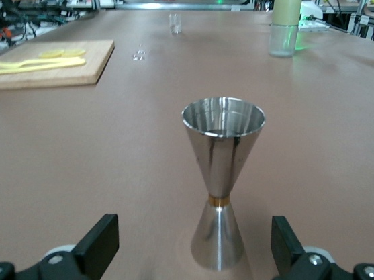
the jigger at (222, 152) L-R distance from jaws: right: 0.6 inches
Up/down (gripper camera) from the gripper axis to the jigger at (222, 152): up
